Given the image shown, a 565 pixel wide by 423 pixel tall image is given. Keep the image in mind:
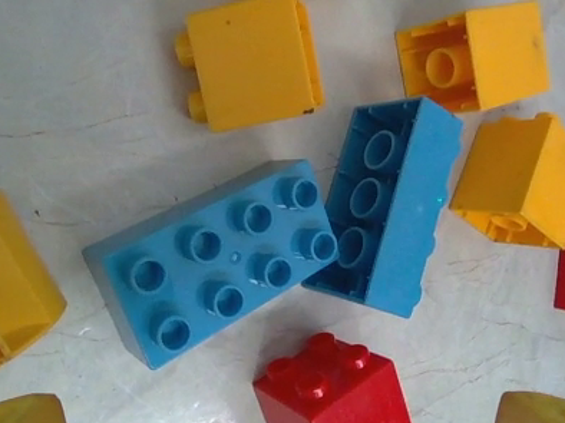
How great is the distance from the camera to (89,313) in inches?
5.79

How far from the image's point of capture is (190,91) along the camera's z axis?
0.522 ft

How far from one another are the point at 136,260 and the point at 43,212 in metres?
0.029

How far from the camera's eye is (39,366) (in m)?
0.141

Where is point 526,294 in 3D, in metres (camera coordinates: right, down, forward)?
(0.108, 0.037, 0.249)

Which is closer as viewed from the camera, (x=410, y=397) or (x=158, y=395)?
(x=158, y=395)

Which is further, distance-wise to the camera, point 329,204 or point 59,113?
point 329,204

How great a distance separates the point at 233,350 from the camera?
171 millimetres

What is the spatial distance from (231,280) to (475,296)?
4.90 inches

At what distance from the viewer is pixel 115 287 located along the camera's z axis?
13.1cm

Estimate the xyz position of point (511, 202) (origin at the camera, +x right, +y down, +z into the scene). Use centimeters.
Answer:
(8.0, -0.3, 19.8)

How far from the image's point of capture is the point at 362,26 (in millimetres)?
192

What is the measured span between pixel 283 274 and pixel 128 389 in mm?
53

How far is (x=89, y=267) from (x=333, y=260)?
0.223 feet

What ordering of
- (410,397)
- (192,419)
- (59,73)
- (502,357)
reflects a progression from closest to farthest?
(59,73) < (192,419) < (410,397) < (502,357)

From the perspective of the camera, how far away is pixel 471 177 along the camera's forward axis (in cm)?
21.7

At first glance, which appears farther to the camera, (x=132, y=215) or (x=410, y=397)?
(x=410, y=397)

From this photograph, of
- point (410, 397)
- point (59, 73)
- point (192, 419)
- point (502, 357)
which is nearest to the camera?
point (59, 73)

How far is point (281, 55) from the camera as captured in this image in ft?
0.467

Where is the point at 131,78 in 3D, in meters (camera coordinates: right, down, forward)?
(-0.041, -0.036, 0.150)

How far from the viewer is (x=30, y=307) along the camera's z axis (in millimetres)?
121

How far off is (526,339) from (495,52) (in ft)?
0.440

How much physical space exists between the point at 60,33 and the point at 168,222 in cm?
5.5
